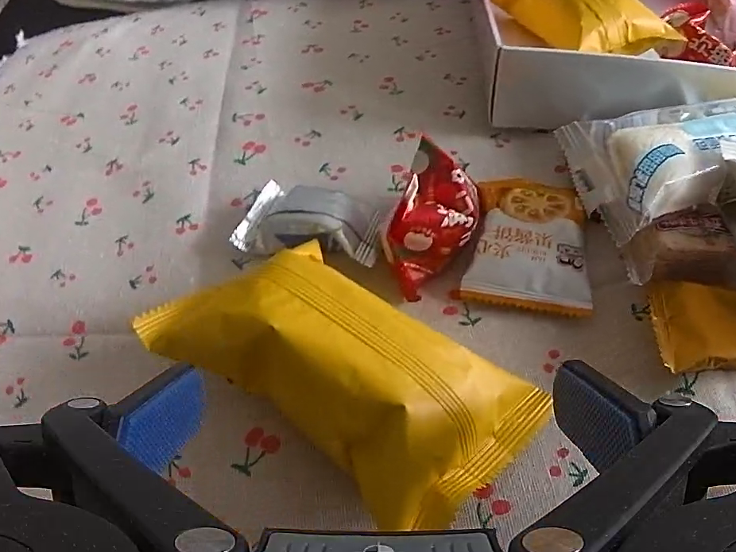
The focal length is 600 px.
Input: If you slide a sheet of paper up over the printed photo from its bottom edge, which of the yellow snack packet @ column 408, row 411 or the red packet @ column 434, row 220 gets hidden first?
Output: The yellow snack packet.
Input: If the image were displayed upside down on a monitor, which of the red packet @ column 434, row 220 or the yellow snack packet @ column 408, row 411 would a viewer see further down the screen?
Output: The red packet.
